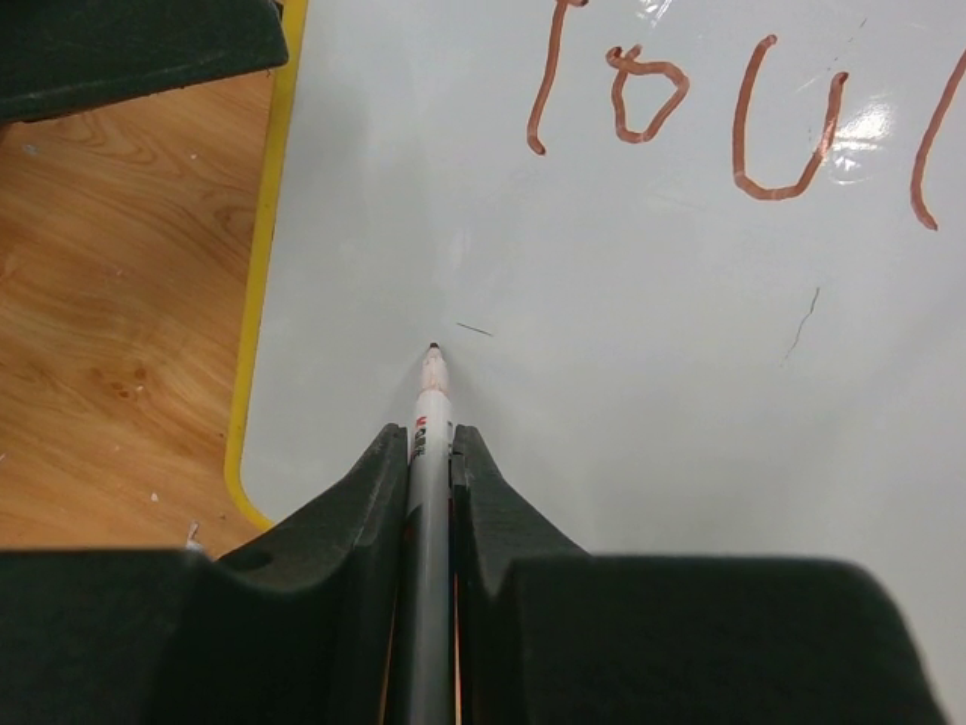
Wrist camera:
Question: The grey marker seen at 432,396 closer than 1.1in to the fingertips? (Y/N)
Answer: Y

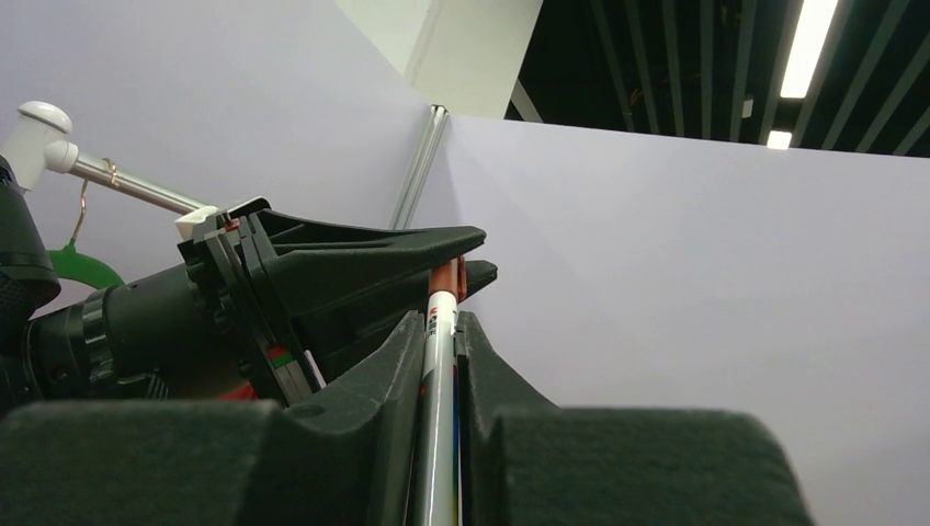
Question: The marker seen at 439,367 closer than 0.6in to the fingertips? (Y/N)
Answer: N

